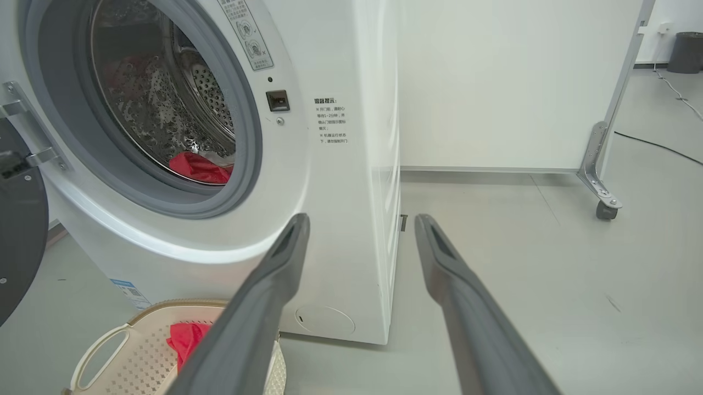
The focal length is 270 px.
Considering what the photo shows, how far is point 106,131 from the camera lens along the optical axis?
41.9 cm

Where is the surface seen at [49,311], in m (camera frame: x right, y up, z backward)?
(-0.797, -0.256, -0.676)

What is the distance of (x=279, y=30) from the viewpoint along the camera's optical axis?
9.03 inches

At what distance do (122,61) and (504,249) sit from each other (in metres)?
0.92

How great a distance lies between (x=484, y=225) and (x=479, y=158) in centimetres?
23.0

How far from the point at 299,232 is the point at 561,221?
0.91 meters

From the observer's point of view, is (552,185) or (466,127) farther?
(552,185)

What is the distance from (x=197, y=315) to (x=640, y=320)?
853 millimetres

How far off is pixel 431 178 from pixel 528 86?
408mm

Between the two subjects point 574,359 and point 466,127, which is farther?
point 466,127

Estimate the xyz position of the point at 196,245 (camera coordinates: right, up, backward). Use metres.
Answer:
(-0.255, -0.049, -0.446)

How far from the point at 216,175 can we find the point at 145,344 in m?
0.32

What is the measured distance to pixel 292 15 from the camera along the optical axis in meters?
0.22

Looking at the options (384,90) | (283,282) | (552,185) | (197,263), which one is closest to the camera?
(283,282)

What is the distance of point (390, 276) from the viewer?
20.74 inches

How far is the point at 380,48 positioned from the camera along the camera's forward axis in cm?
32.2

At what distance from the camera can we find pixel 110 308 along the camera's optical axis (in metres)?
0.67

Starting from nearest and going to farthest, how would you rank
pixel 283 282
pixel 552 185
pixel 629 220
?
pixel 283 282 → pixel 629 220 → pixel 552 185

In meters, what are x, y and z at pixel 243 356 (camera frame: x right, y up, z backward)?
(-0.024, -0.031, -0.060)

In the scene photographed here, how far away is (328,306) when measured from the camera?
45.8 cm

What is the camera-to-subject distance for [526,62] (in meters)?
0.69

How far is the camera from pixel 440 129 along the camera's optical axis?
0.84 m

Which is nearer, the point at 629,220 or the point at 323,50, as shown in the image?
the point at 323,50
